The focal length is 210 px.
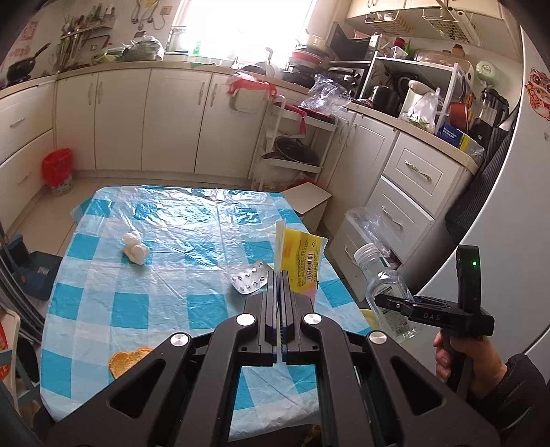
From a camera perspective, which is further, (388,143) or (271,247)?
(388,143)

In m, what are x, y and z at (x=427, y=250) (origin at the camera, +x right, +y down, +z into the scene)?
(0.627, 0.108, 0.694)

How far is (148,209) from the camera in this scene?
0.385m

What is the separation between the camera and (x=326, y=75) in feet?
4.606

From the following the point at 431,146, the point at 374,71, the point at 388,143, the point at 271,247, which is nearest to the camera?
the point at 271,247

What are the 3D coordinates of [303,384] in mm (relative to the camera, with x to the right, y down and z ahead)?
(37, 197, 203)

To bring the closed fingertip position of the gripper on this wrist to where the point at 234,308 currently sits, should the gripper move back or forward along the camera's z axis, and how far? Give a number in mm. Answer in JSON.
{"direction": "forward", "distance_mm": 148}

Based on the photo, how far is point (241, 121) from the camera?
1162mm

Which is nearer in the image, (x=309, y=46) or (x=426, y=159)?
(x=426, y=159)

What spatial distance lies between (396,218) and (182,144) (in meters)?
1.218

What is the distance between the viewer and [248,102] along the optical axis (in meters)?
1.008

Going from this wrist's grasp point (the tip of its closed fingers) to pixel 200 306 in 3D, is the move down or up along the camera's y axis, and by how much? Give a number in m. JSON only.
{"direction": "down", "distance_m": 0.079}

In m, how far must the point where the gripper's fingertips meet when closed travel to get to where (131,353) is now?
0.202

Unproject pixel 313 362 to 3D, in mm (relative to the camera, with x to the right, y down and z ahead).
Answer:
(15, 52, 67)

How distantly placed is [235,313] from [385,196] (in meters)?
0.796

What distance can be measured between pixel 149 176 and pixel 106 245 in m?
1.128

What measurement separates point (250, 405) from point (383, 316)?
0.704 feet

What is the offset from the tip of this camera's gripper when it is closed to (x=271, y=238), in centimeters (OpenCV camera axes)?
(-0.3, -0.4, 29.8)

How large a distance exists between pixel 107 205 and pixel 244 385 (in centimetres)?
42.0

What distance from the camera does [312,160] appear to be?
1.247 m

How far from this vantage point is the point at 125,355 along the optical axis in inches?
6.29

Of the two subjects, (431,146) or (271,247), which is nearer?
(271,247)

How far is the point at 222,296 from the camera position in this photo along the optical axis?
0.290 m

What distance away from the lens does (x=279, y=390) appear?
0.192m

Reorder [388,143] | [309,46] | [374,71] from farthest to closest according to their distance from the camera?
[309,46], [374,71], [388,143]

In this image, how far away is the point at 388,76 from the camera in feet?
3.445

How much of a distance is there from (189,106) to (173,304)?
3.784ft
